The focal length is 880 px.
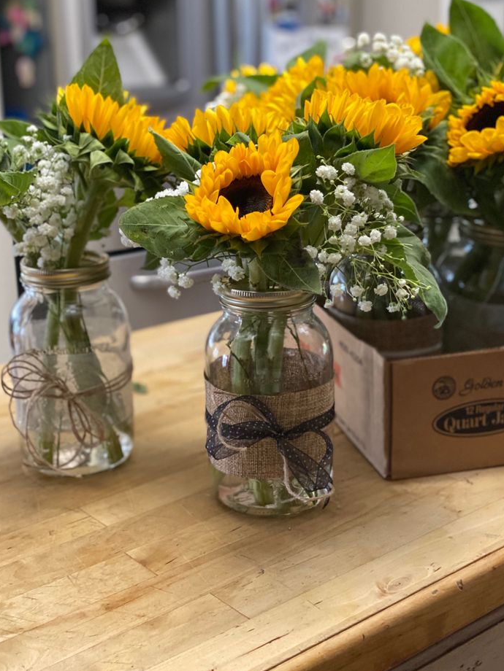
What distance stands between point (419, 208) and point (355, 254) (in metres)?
0.22

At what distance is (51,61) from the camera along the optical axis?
2788 mm

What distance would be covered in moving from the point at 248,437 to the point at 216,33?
8.54ft

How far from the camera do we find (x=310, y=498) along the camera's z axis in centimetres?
85

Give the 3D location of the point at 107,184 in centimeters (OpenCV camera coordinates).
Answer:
(-14, -15, 85)

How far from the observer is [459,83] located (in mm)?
1002

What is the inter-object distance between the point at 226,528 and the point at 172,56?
8.53 feet

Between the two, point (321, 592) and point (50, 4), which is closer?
point (321, 592)

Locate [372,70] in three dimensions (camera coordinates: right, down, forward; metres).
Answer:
(0.12, -0.27, 0.88)

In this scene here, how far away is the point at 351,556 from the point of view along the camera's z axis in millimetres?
783

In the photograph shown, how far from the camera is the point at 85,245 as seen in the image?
0.90m

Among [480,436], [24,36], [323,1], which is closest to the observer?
[480,436]

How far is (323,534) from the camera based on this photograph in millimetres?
821

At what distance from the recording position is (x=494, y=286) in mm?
996

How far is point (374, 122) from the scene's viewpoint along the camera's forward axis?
29.2 inches

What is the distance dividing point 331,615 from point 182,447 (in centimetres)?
34

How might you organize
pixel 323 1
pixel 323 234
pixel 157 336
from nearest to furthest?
pixel 323 234 → pixel 157 336 → pixel 323 1

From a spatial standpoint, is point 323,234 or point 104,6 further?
point 104,6

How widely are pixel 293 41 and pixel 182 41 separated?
0.41 metres

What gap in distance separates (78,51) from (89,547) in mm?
2311

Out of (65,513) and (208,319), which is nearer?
(65,513)

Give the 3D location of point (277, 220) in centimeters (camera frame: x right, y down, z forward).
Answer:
(2, -9, 68)

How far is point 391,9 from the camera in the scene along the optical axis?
3.29m
